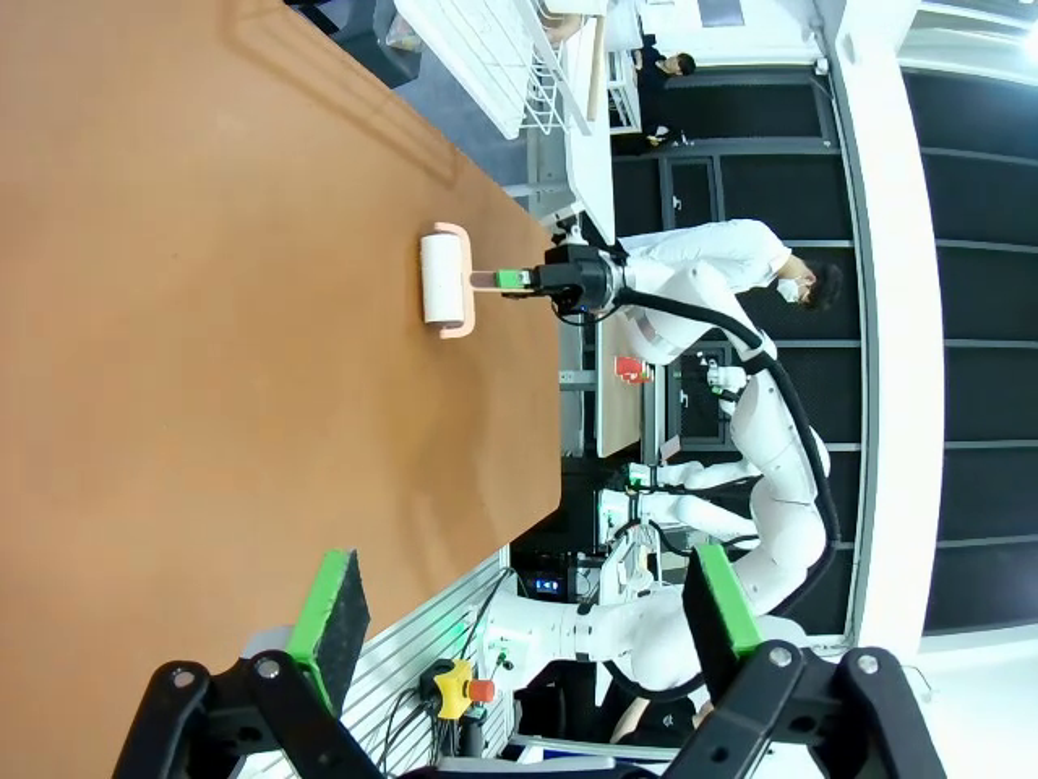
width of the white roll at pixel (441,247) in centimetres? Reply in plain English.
About 4.4 cm, judging by the image.
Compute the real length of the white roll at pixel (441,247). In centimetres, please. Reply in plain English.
It measures roughly 10.2 cm.
